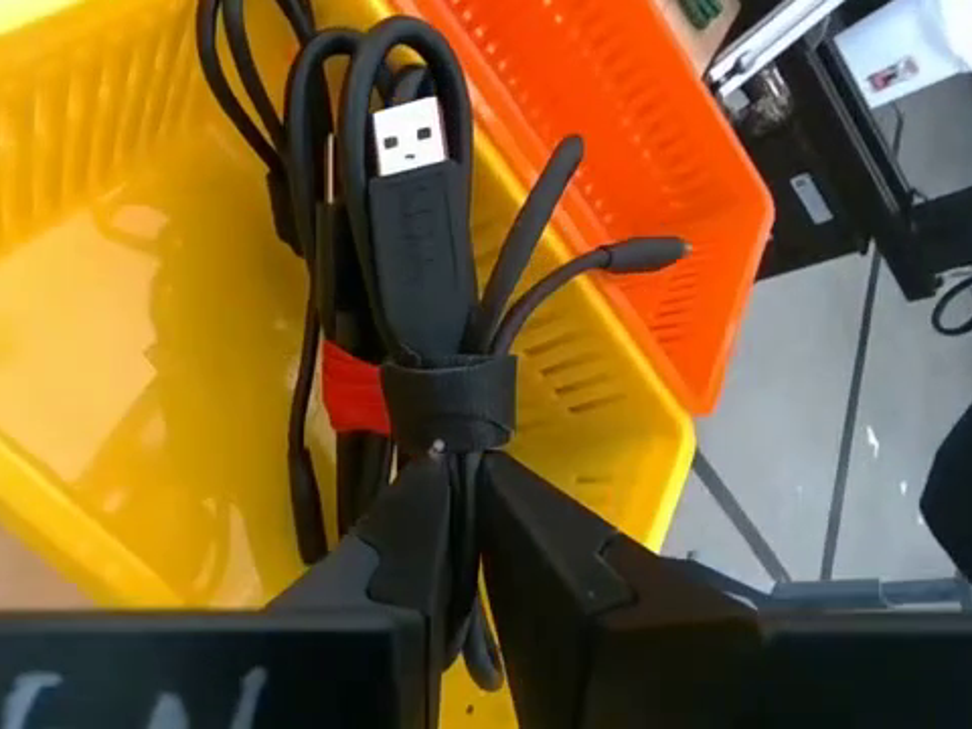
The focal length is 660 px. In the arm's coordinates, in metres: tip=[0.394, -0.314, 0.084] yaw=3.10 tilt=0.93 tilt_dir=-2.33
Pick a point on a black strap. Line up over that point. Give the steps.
Black strap: at (442, 416)
Spot straight below the gripper: (260, 514)
Gap right in the image ≈ -0.013 m (as if seen from straight overhead; perspective puts the point's pixel right of the landing spot)
Gap up in the image ≈ 0.008 m
Image right, in the arm's axes = (cos(yaw), sin(yaw)) = (cos(3.10), sin(3.10)) = (-0.999, 0.042)
Image up, in the arm's axes = (-sin(yaw), cos(yaw)) = (-0.042, -0.999)
Move = gap right * image right + gap up * image up = -0.013 * (-0.999, 0.042) + 0.008 * (-0.042, -0.999) = (0.013, -0.009) m
Target = tip + move = (0.394, -0.314) + (0.013, -0.009) = (0.407, -0.323) m
Length of the move = sqrt(0.013^2 + (-0.009)^2) = 0.016 m
Lined up before moving (within 0.02 m)? 0.016 < 0.02, so yes
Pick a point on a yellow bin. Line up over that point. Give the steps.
Yellow bin: at (19, 304)
Spot straight below the gripper: (260, 514)
Gap right in the image ≈ -0.059 m
Gap up in the image ≈ 0.041 m
Image right, in the arm's axes = (cos(yaw), sin(yaw)) = (cos(3.10), sin(3.10)) = (-0.999, 0.042)
Image up, in the arm's axes = (-sin(yaw), cos(yaw)) = (-0.042, -0.999)
Move = gap right * image right + gap up * image up = -0.059 * (-0.999, 0.042) + 0.041 * (-0.042, -0.999) = (0.057, -0.043) m
Target = tip + move = (0.394, -0.314) + (0.057, -0.043) = (0.451, -0.357) m
Length of the move = sqrt(0.057^2 + (-0.043)^2) = 0.071 m
Lined up before moving (within 0.02 m)? 0.071 >= 0.02, so no
